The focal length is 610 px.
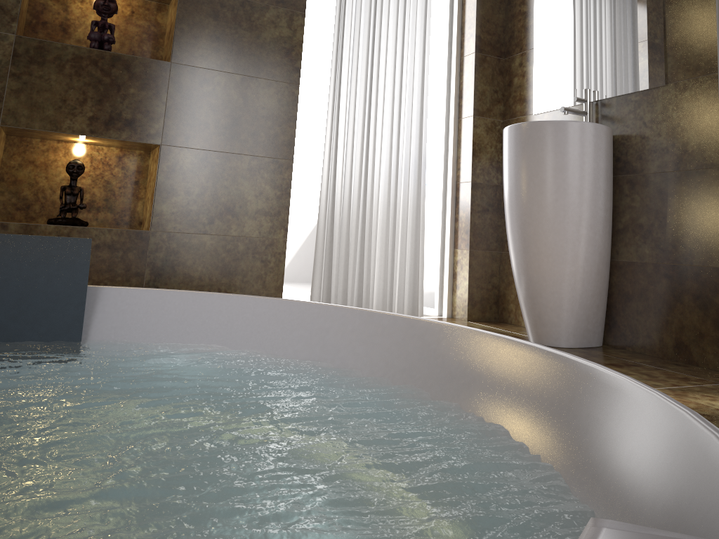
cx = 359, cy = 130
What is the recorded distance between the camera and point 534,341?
248 centimetres

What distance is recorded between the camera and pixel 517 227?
2.52 metres

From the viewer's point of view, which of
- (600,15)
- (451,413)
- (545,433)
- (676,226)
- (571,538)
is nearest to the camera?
(571,538)

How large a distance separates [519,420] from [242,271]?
5.95ft

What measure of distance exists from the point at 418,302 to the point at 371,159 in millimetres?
740

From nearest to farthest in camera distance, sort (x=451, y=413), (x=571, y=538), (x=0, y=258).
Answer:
(x=571, y=538), (x=451, y=413), (x=0, y=258)

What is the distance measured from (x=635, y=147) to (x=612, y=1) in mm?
693

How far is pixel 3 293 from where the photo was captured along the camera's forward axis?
1483 millimetres

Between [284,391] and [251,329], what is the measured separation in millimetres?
434

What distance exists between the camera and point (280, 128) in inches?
109

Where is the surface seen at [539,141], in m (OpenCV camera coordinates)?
(0.74, 0.05, 2.48)

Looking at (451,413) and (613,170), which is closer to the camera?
(451,413)

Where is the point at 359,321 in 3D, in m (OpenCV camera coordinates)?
(0.00, 0.46, 1.45)

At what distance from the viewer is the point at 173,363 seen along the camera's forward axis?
133cm

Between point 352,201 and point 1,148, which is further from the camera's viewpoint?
point 352,201

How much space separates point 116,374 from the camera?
3.95 feet

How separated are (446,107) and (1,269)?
2.42 m

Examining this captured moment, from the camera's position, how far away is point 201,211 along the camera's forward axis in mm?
2571

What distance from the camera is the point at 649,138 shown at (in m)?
2.50

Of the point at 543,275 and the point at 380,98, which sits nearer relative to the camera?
the point at 543,275

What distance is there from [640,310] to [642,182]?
512mm

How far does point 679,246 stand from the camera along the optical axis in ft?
7.59

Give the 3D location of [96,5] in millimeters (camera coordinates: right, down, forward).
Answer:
(-1123, -530, 2591)
